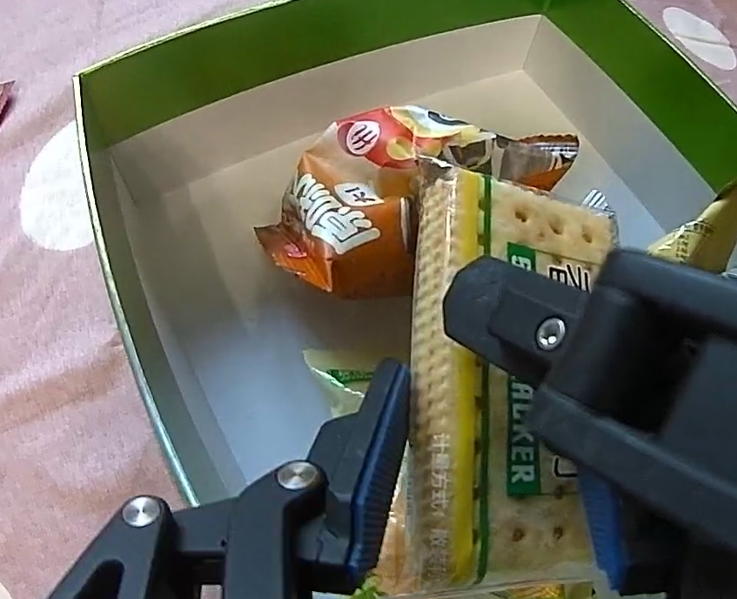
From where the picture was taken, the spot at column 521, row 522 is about 10.6 cm away.
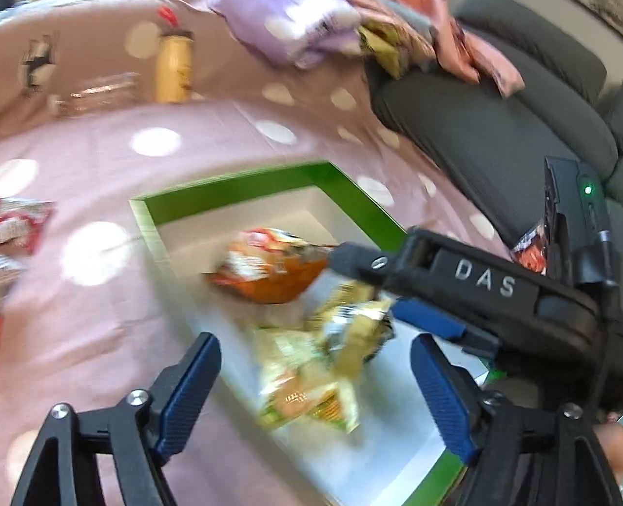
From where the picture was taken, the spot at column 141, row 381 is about 16.6 cm away.
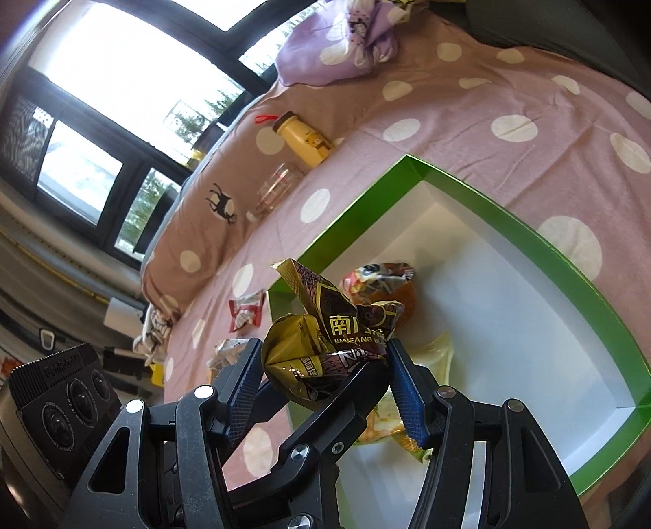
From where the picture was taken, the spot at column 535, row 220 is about 16.0 cm away.
